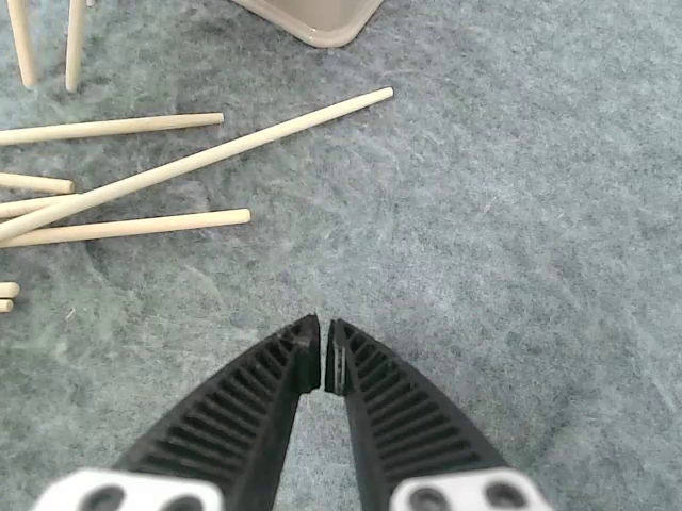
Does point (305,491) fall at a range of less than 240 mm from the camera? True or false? true
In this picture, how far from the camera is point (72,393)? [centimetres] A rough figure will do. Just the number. 17
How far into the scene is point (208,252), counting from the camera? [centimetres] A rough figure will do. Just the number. 19
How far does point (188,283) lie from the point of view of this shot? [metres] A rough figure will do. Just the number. 0.19
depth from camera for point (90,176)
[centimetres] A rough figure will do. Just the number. 20
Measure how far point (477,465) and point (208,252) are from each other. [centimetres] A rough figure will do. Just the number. 14
